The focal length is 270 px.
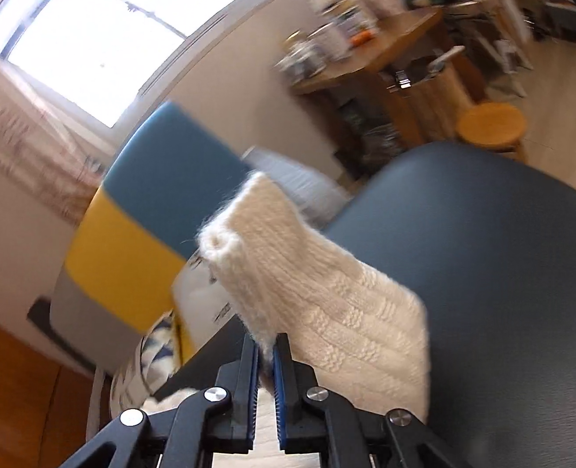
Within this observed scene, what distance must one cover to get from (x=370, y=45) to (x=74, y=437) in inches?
89.57

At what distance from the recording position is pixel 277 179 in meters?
0.57

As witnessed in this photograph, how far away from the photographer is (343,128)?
114.7cm

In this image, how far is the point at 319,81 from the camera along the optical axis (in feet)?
2.55

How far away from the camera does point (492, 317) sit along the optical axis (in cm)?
14.6

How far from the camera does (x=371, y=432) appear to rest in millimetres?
57

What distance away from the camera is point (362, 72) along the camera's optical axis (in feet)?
2.00

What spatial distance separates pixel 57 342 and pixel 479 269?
5.071ft

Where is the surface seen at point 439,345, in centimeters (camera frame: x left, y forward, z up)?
(-11.6, 16.5, -7.9)

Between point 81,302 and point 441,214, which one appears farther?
point 81,302

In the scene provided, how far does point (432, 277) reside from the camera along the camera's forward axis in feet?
0.67

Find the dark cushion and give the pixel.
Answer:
(512, 269)

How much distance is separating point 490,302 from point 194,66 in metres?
1.21

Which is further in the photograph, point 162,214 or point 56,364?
point 56,364

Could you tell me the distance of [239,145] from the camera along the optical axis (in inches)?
42.84

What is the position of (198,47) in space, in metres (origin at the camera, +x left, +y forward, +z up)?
(0.361, 0.919, 0.829)

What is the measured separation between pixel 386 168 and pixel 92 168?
1063 millimetres
